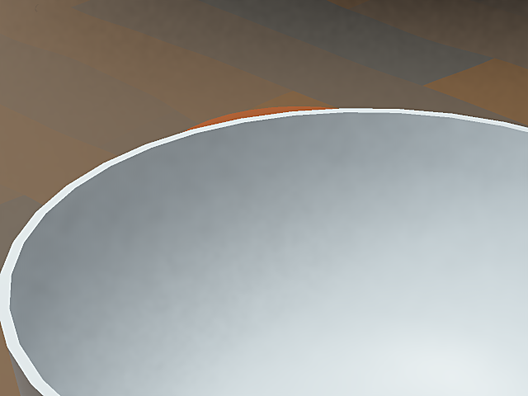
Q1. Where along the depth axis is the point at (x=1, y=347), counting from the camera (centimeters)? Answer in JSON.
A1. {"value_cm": 48.5}

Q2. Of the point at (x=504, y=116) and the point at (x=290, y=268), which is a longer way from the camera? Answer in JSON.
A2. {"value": "point at (x=504, y=116)"}

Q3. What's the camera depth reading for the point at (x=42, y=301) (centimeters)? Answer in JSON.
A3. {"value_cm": 40.1}

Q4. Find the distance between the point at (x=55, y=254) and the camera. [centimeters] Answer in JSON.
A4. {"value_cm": 41.2}

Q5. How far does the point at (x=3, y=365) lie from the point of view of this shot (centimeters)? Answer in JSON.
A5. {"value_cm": 47.6}

